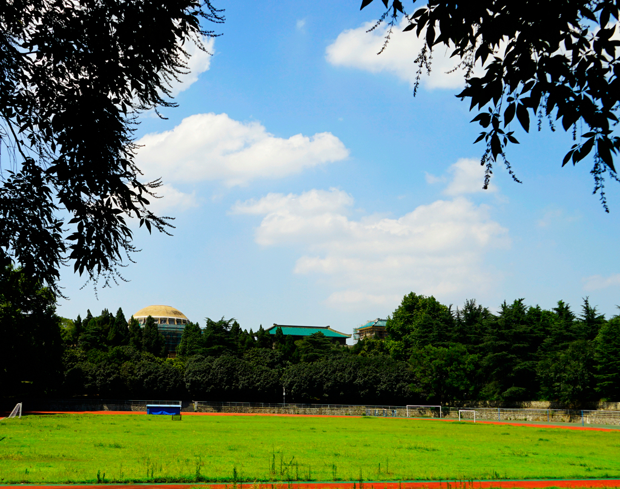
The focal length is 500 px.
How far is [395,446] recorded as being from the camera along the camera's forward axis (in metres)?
23.7

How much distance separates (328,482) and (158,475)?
4.71 meters

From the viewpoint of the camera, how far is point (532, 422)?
4969 centimetres

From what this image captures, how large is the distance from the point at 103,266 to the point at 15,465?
12169mm

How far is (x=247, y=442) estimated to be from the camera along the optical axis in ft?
80.5

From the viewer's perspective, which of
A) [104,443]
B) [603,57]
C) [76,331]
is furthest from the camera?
[76,331]

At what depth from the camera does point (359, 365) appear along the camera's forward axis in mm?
65375

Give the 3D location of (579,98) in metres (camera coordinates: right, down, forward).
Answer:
(2.45, -1.34, 4.55)

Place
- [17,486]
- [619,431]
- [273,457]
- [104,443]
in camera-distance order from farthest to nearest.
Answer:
[619,431] > [104,443] > [273,457] > [17,486]

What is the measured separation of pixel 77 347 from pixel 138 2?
80454mm

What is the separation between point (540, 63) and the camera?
186 inches

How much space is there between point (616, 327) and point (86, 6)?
54842 millimetres

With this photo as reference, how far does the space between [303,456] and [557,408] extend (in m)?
42.8

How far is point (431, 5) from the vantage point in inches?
199

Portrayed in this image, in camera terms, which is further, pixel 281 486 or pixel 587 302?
pixel 587 302

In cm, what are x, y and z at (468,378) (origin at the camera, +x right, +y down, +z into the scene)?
(1982, 1682, 6256)

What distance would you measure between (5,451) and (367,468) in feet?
44.2

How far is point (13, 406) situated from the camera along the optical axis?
164 ft

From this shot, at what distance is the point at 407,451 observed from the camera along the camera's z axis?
2164cm

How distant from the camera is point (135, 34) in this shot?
20.9 feet

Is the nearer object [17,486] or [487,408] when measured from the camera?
[17,486]

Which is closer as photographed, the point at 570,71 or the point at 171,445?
the point at 570,71

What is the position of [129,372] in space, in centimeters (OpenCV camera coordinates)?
(-2283, 1614, 6316)
